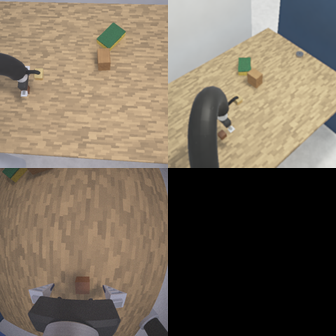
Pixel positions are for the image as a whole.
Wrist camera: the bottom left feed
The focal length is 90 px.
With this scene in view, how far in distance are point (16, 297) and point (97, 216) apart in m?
0.361

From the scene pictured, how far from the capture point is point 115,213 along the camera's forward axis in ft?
0.581

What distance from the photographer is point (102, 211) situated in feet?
0.584

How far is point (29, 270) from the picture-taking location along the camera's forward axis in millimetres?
206

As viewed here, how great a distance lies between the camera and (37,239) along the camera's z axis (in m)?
0.193

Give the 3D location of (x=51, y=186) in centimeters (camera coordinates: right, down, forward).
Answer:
(-8.2, -16.6, 17.3)

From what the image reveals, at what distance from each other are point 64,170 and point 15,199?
16.6 centimetres

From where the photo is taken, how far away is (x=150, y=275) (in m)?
0.193

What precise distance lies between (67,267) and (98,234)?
0.100m

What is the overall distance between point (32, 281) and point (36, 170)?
12.45 inches

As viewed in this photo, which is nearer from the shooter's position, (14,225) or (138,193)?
(138,193)

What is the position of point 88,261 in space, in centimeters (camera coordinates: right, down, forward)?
(0.9, 2.1, 19.5)

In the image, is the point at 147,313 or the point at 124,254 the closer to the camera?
the point at 124,254

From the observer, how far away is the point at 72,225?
186mm

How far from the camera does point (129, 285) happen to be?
199 mm

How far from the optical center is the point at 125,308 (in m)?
0.211
